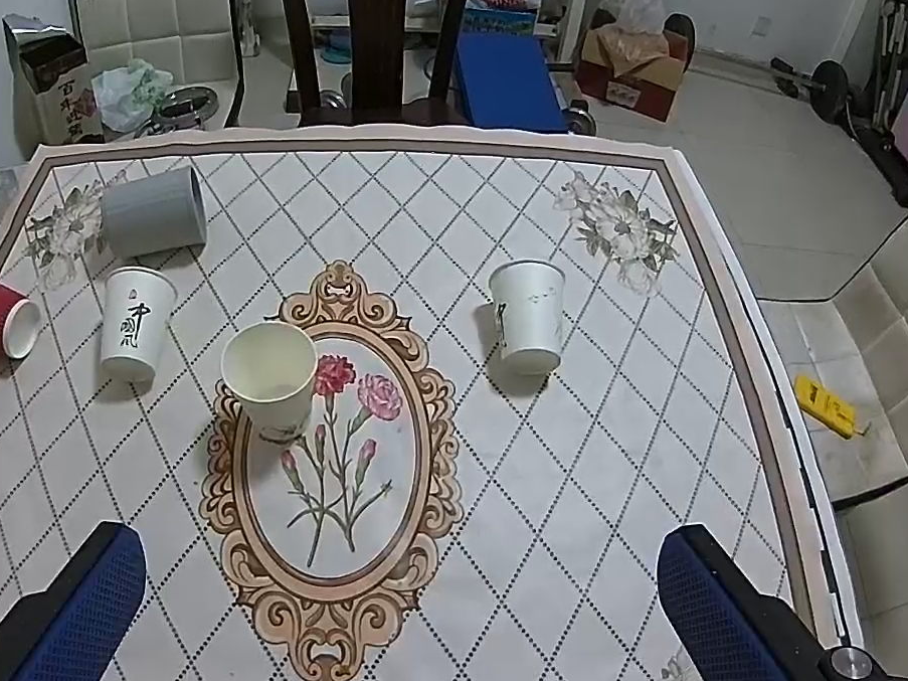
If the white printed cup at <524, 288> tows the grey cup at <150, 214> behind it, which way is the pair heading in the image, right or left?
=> Right.
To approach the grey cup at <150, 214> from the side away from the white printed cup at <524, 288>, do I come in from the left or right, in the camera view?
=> Left.
